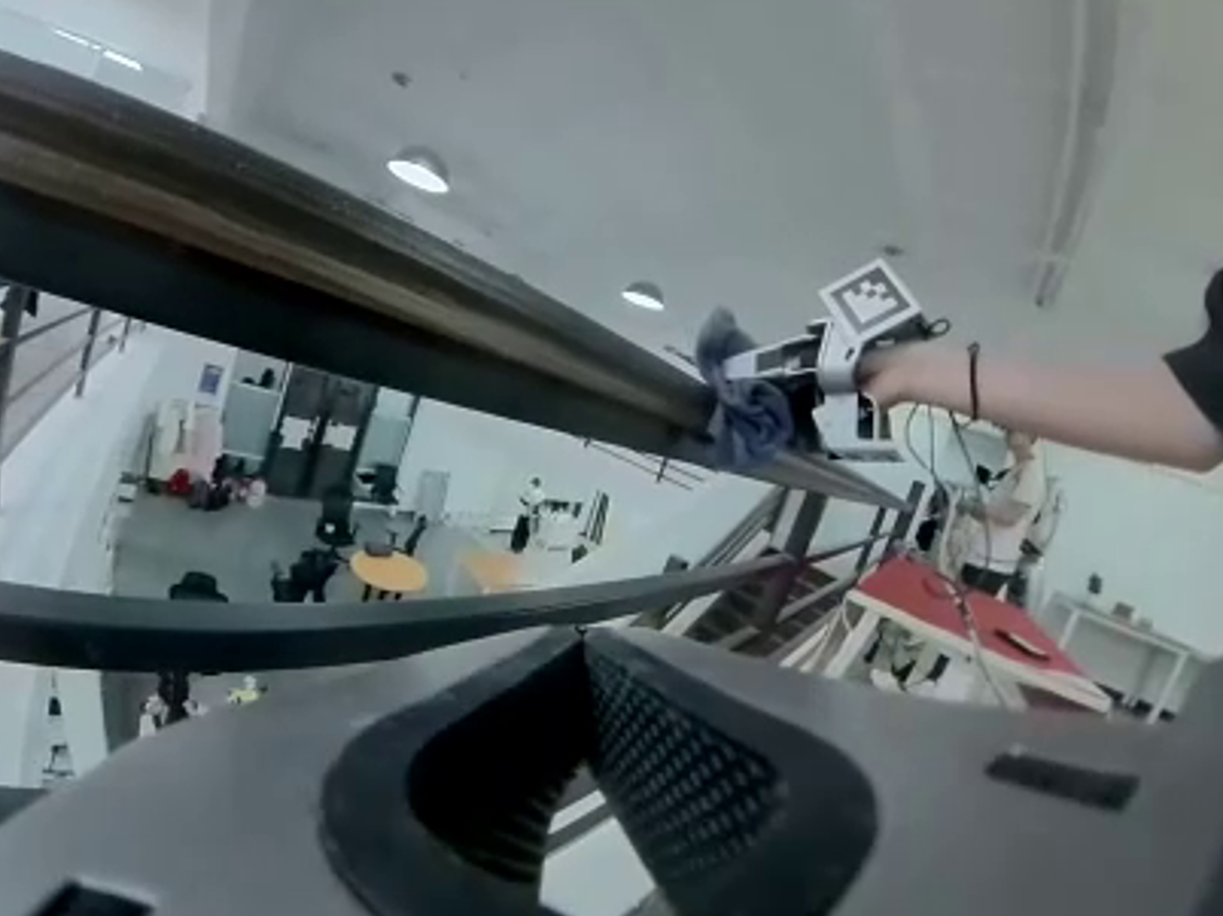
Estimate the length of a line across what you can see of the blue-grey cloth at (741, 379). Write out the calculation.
Actual size: about 16.2 cm
Edges: (726, 310), (760, 465)
Size in the image = sqrt((760 - 726)^2 + (465 - 310)^2) = 159 px
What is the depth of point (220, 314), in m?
0.18
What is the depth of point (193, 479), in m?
6.28
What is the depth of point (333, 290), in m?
0.21
